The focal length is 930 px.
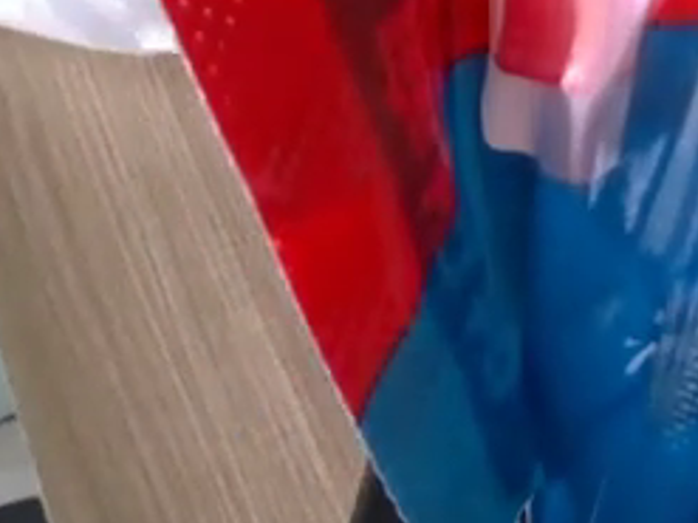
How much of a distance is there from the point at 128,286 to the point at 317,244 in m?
0.280

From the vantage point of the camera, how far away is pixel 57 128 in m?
0.355

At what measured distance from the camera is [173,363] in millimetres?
310

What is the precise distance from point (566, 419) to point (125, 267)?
280mm

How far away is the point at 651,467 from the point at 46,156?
12.71 inches

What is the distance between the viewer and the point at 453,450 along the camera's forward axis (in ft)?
0.200

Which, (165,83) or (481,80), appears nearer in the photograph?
(481,80)

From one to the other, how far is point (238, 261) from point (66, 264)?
6.1 centimetres

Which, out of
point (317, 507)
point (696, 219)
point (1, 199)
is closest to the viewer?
point (696, 219)

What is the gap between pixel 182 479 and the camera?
29.3cm

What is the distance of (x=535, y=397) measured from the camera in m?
0.063

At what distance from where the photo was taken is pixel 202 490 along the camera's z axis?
11.47 inches

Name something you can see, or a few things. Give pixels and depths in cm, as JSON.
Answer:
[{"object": "packet", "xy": [628, 179], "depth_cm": 5.3}]

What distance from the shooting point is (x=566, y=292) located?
0.194 ft

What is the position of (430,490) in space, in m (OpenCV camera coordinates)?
(0.006, 0.016, 0.062)

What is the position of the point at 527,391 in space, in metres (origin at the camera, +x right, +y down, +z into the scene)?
(0.013, 0.009, 0.064)

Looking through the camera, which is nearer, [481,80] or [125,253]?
[481,80]

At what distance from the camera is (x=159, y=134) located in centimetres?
34.8
